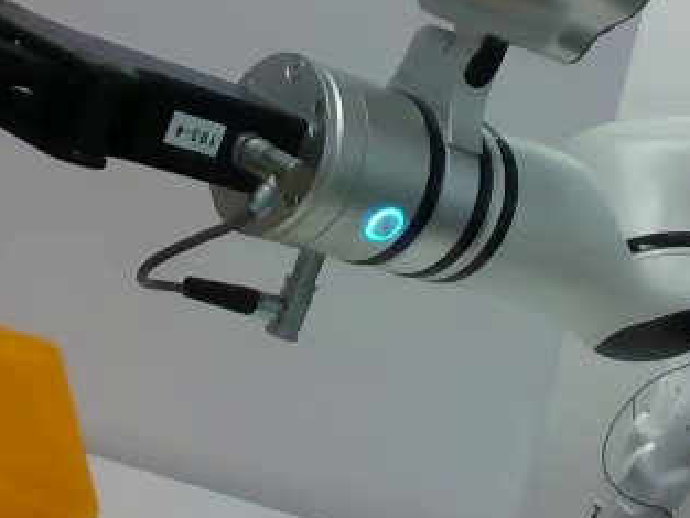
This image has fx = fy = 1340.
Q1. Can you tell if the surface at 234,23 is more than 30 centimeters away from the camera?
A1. yes

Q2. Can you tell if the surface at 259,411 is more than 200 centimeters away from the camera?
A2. no

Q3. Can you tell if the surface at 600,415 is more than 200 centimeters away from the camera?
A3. yes

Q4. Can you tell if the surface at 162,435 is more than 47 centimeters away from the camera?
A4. yes

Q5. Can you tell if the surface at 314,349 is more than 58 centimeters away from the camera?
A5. yes

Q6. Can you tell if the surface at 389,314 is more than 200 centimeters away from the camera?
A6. no

